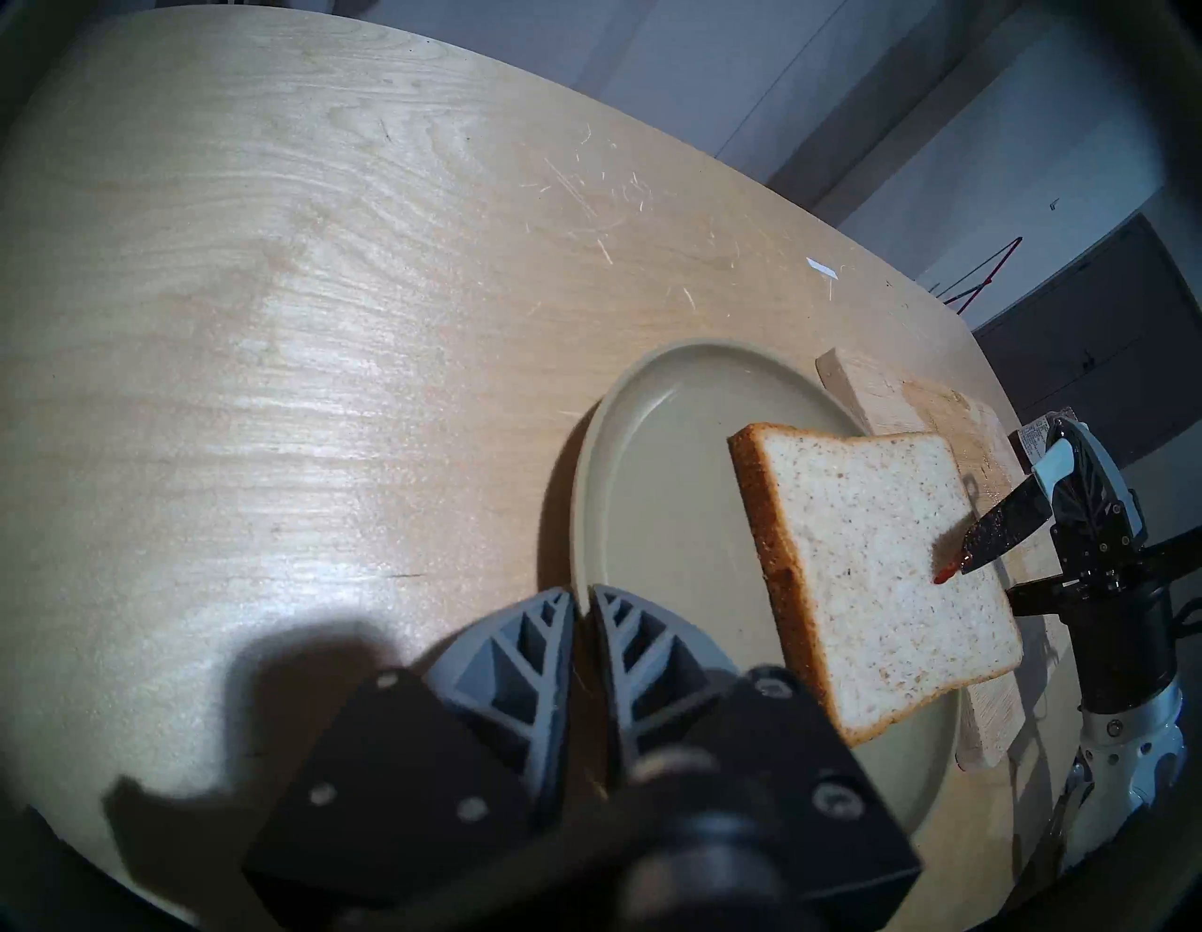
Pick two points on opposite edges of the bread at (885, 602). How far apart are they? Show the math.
Physical size ≈ 11.1 cm
Edge pixels: (822, 434), (923, 703)
Size in the image = sqrt((923 - 822)^2 + (703 - 434)^2) = 287 px
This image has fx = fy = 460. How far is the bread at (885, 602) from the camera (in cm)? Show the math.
Depth = focal length * physical size / size in the image = 460 * 11.1 / 287 = 17.8 cm
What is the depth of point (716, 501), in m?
0.165
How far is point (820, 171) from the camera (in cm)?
183.9
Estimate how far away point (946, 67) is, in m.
1.356
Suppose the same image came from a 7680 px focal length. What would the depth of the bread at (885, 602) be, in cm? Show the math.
Depth = focal length * physical size / size in the image = 7680 * 11.1 / 287 = 297.0 cm
